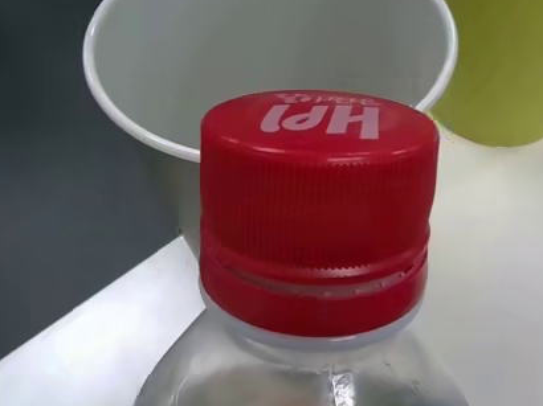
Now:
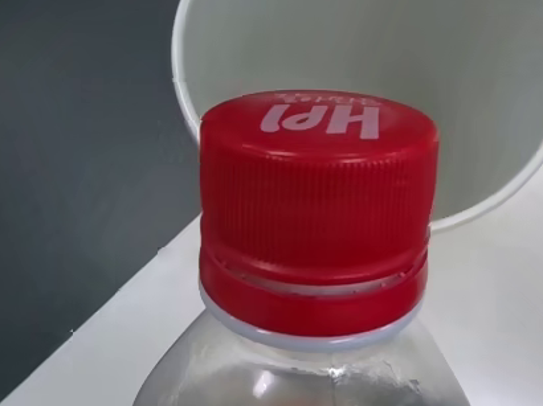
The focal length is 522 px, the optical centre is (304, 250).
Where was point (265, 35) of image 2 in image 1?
[205, 72]
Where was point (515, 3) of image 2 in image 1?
[413, 16]
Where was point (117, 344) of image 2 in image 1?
[31, 384]
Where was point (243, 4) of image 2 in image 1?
[178, 32]
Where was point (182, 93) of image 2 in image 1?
[84, 53]
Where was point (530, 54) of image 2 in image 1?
[427, 54]
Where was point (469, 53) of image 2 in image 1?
[387, 80]
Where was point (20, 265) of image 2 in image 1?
out of view
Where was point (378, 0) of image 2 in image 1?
[308, 45]
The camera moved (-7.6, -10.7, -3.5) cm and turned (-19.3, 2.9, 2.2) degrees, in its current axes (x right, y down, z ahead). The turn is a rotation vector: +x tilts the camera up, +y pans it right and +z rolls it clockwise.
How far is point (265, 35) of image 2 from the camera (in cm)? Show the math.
In image 1: (205, 72)
Lens distortion: small
With the camera's turn undone = (205, 72) rotated by (19.3, -2.9, -2.2) degrees = (142, -158)
Parallax in y = -158 - 35 = -193 px
Pixels from centre = -158 - 250 = -408 px
Depth = (focal length * move down - pixels from centre * move ahead) / parallax = (522 * (-10.7) - (-408) * (-3.5)) / (-193) = (-5585.4 - 1428) / (-193) = -7013.4 / (-193) = 36.3 cm
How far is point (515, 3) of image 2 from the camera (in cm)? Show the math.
In image 1: (413, 16)
Lens distortion: small
With the camera's turn undone = (413, 16) rotated by (19.3, -2.9, -2.2) degrees = (395, -245)
Parallax in y = -245 - 3 = -248 px
Pixels from centre = -245 - 250 = -495 px
Depth = (focal length * move down - pixels from centre * move ahead) / parallax = (522 * (-10.7) - (-495) * (-3.5)) / (-248) = (-5585.4 - 1732.5) / (-248) = -7317.9 / (-248) = 29.5 cm
